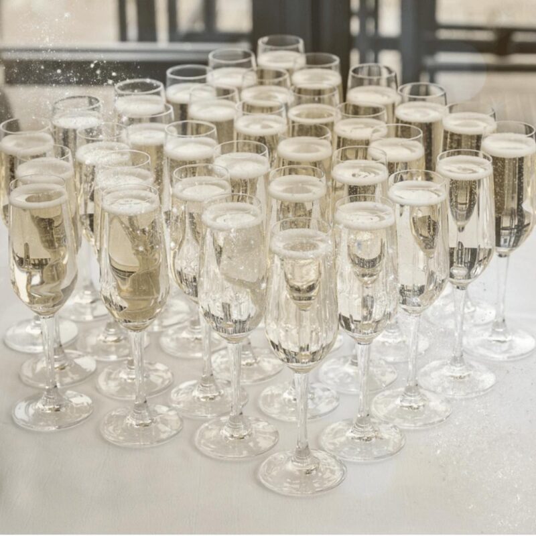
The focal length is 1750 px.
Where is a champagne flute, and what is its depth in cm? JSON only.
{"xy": [301, 342], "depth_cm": 126.5}
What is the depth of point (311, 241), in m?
1.262
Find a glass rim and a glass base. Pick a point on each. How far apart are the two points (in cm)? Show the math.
Glass rim: at (189, 135), depth ≈ 154.8 cm
Glass base: at (301, 475), depth ≈ 132.5 cm
Offset across the image ≈ 29.0 cm
Depth offset = 154.8 - 132.5 = 22.3 cm
Straight-line distance = √(offset across the image² + depth offset²) = √(29.0² + 22.3²) = 36.6 cm
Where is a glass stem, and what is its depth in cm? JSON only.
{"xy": [139, 370], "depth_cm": 141.4}
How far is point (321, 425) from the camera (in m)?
1.414
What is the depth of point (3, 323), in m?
1.612
